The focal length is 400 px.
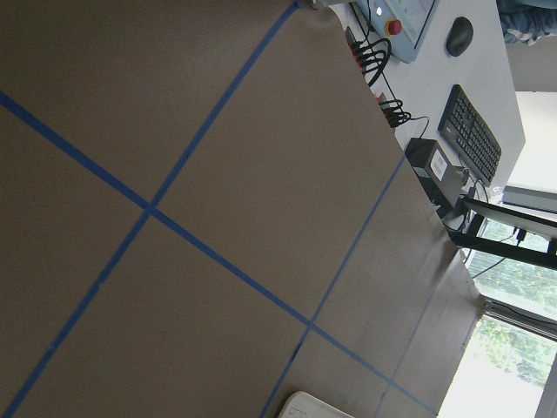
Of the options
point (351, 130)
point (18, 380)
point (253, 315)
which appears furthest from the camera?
point (351, 130)

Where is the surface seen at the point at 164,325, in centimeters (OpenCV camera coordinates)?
(-14.9, 14.9, 52.5)

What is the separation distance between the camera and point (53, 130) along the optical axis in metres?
0.40

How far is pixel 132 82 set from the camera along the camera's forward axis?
44.3 cm

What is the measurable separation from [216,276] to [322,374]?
334mm

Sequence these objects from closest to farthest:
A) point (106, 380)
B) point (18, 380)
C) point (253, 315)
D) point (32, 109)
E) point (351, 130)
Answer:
point (32, 109) → point (18, 380) → point (106, 380) → point (253, 315) → point (351, 130)

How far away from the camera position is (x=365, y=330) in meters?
0.82

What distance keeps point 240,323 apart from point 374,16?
2.117 feet

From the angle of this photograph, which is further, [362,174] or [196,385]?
[362,174]

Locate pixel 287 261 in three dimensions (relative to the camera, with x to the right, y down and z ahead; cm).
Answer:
(1.5, 8.2, 65.2)

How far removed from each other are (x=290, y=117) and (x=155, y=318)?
1.094ft

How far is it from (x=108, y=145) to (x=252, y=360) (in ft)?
1.31

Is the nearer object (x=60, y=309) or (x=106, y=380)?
(x=60, y=309)

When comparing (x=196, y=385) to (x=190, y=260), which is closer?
(x=190, y=260)

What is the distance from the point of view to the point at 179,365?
1.821ft

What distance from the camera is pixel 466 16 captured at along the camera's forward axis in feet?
3.42

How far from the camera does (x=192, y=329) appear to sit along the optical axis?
556 millimetres

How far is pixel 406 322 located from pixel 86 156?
765 mm

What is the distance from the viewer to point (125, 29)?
1.428ft

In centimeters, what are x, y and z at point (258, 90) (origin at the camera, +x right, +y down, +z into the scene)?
(-2.8, -16.4, 54.9)

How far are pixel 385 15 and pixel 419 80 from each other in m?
0.21

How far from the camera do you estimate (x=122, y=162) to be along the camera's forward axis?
1.481 feet

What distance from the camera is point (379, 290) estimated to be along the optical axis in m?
0.82
